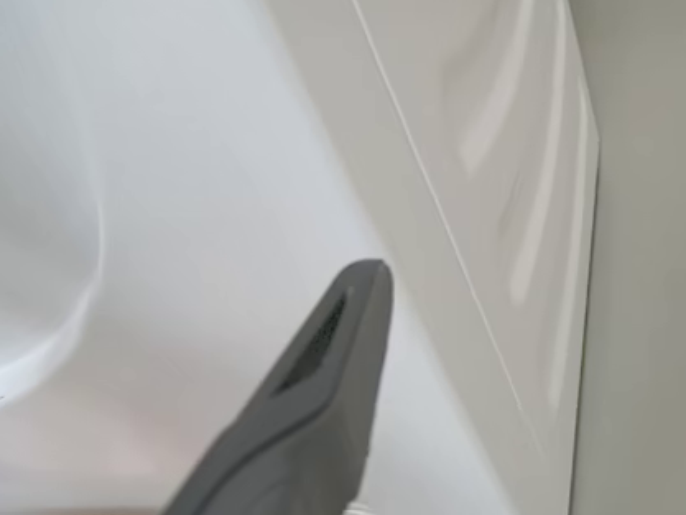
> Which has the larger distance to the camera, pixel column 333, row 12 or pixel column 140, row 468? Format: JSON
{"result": "pixel column 140, row 468"}
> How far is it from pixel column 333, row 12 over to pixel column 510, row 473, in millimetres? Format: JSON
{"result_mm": 257}
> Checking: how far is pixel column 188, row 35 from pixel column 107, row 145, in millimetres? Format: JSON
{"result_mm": 63}
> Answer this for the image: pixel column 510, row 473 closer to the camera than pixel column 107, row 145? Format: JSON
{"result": false}
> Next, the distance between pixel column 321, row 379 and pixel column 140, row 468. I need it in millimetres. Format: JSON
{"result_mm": 406}
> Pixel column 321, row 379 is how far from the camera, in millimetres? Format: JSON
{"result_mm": 91}
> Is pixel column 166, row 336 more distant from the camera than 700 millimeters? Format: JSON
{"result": false}
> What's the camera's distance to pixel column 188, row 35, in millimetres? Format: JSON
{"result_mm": 252}
